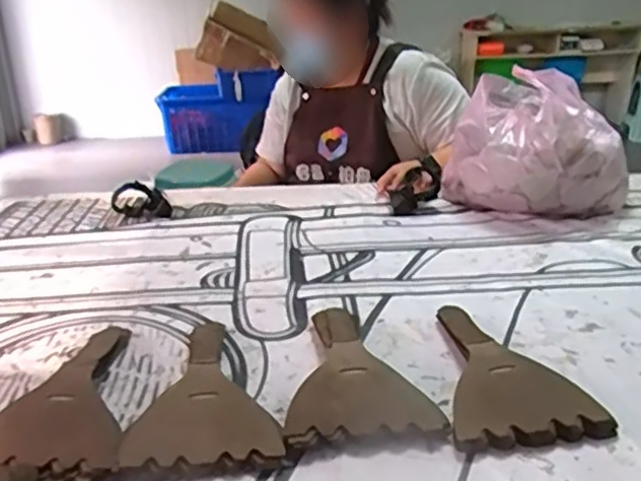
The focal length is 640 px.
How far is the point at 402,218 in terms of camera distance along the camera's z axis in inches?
48.24

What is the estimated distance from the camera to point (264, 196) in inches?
53.39

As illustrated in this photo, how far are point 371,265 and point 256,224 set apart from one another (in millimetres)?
277

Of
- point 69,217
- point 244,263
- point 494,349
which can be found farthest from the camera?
point 69,217

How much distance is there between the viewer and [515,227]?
117.3 cm

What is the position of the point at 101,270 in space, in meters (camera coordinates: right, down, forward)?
(-0.361, 0.049, 1.030)

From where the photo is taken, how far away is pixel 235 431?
1.973ft

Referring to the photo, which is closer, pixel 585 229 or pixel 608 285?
pixel 608 285

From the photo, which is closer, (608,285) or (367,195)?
(608,285)

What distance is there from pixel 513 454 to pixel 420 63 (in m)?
1.059

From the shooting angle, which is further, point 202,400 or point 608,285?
point 608,285

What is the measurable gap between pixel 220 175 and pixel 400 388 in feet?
7.370

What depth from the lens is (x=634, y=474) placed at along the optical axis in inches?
23.24

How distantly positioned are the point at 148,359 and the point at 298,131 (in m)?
0.997

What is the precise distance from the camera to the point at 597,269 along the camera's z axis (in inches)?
39.56

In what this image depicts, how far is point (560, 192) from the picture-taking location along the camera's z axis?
1.159m

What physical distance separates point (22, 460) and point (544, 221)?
3.116 ft

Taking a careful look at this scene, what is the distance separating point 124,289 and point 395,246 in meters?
0.459

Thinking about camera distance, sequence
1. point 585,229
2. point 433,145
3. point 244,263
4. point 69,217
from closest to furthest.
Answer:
point 244,263
point 585,229
point 69,217
point 433,145

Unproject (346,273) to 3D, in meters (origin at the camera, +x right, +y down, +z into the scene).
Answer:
(0.040, 0.052, 0.999)

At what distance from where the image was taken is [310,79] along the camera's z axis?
164.0 cm

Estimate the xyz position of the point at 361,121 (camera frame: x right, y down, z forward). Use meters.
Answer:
(0.100, -0.291, 1.563)

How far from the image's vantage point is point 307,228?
1.187m
